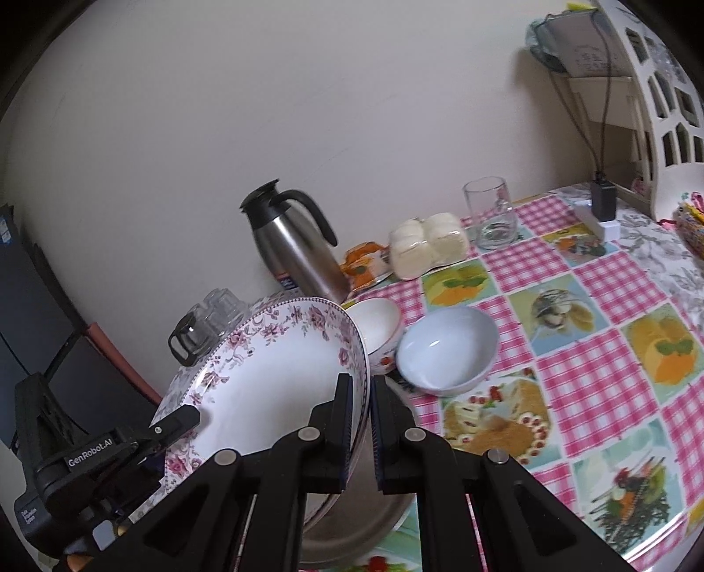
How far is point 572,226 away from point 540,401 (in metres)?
0.363

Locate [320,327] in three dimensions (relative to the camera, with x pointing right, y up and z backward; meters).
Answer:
(-0.025, -0.012, -0.183)

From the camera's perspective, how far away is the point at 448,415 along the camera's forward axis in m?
0.265

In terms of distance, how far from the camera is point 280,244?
1.528ft

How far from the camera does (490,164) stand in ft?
1.660

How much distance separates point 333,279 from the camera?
0.527m

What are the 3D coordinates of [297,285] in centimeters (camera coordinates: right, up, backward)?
(-11.2, 4.6, -50.1)

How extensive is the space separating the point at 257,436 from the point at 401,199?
0.571 metres

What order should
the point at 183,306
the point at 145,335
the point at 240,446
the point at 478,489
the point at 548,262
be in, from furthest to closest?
1. the point at 145,335
2. the point at 183,306
3. the point at 548,262
4. the point at 240,446
5. the point at 478,489

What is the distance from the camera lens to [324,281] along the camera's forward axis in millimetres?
514

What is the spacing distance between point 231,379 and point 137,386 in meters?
1.583

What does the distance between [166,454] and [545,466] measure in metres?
0.319

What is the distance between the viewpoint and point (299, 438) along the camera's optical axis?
7.4 cm

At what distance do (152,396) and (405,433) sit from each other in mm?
1807

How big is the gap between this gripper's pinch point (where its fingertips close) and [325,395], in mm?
40

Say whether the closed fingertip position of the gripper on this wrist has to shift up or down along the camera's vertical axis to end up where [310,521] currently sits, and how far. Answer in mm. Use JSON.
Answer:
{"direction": "down", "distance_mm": 55}

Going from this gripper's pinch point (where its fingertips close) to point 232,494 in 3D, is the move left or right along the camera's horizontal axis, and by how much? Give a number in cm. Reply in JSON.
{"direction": "left", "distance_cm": 3.4}

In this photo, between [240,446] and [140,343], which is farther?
[140,343]

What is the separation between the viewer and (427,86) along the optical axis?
0.421 meters

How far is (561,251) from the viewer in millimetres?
340

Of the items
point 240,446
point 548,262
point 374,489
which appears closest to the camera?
point 240,446

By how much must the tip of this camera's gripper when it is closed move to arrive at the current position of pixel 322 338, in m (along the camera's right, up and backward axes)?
(-0.025, 0.017, -0.053)

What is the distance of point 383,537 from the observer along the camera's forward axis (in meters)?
0.146

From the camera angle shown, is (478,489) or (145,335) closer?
(478,489)

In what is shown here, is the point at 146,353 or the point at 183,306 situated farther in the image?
the point at 146,353

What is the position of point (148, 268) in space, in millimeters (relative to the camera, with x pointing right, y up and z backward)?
(-759, 153, -760)

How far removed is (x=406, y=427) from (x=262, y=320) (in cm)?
16.2
